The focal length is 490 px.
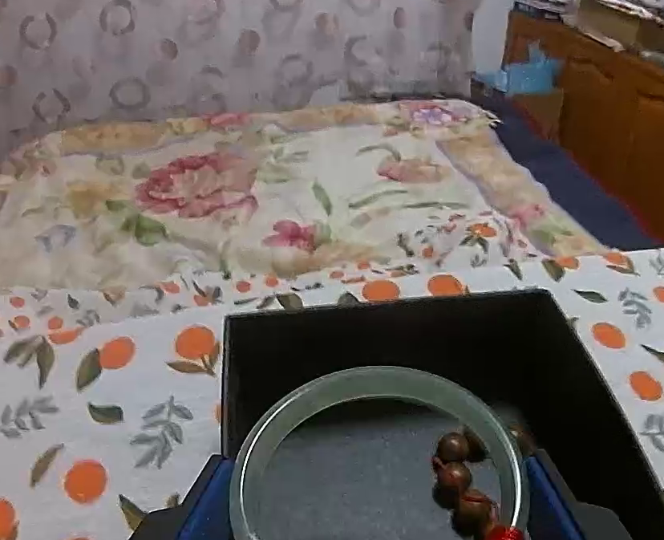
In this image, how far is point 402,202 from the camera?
0.92 m

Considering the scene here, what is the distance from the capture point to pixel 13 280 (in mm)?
686

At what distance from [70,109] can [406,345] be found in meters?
2.00

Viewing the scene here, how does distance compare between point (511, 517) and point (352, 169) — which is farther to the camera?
point (352, 169)

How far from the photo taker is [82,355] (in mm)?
236

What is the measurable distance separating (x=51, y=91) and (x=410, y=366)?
200.7 cm

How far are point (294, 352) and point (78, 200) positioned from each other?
918mm

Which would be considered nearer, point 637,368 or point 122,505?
point 122,505

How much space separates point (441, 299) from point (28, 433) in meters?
0.20

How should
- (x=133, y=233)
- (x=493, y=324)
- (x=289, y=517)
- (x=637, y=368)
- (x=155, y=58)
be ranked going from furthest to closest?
(x=155, y=58) → (x=133, y=233) → (x=637, y=368) → (x=493, y=324) → (x=289, y=517)

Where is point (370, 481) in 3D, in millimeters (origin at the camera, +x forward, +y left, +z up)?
(181, -14, -83)

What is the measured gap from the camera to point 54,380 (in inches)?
8.73

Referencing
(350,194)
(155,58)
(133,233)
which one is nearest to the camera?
(133,233)

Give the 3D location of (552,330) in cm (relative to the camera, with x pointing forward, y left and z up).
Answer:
(18.0, -8.7, -2.2)

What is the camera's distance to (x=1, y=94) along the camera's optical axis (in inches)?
61.67

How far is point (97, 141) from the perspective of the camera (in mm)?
1118

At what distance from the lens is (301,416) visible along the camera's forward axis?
0.13 metres

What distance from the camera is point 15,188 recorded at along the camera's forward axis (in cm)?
92.2

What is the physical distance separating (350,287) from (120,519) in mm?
171

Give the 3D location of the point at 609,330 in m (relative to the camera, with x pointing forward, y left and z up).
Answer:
(0.252, -0.160, -0.032)

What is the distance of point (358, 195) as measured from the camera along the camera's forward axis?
0.95 metres

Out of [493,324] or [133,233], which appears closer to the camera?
[493,324]

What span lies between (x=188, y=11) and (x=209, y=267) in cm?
138.8
